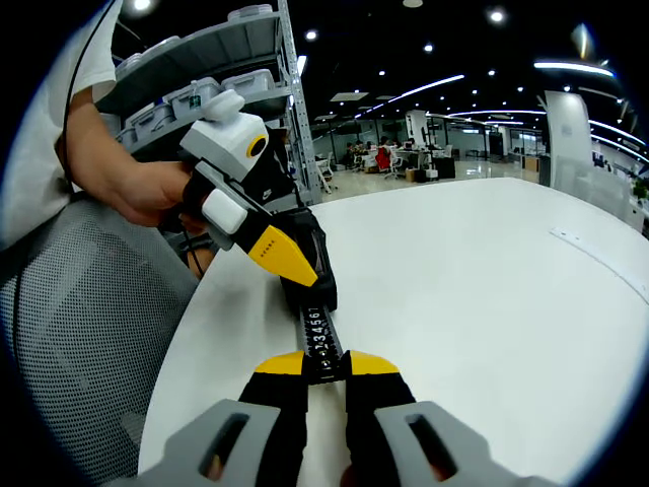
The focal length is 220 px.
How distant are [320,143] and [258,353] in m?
6.550

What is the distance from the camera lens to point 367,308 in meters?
0.187

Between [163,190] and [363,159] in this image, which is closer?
[163,190]

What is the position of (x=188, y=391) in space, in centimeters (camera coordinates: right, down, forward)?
(-11.4, 11.4, 11.7)

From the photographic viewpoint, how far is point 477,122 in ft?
14.944

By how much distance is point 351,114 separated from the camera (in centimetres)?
550.6

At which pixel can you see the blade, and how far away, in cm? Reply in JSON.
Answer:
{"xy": [319, 340], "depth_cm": 12.8}

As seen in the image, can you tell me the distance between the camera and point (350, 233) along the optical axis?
0.351m

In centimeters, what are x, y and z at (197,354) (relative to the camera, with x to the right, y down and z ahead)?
(-12.3, 9.7, 15.6)

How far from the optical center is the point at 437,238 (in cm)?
28.1

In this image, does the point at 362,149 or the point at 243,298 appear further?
the point at 362,149

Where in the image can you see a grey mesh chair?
(82, 325)

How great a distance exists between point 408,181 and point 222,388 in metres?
4.733

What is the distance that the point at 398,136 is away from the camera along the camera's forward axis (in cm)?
564.9

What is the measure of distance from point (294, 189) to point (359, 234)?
801 millimetres

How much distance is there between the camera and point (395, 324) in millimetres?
163

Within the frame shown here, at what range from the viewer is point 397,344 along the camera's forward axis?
14.5 centimetres

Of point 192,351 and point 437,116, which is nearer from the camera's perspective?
point 192,351

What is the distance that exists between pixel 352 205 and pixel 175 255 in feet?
1.295
